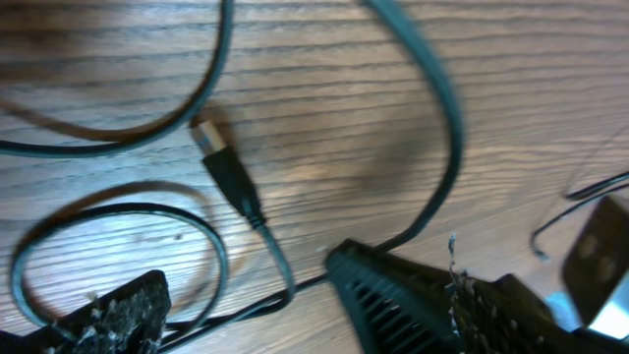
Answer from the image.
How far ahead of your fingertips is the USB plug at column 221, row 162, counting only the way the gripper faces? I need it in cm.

5.4 cm

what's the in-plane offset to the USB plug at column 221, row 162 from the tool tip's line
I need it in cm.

left: 3.9 cm and up: 1.8 cm

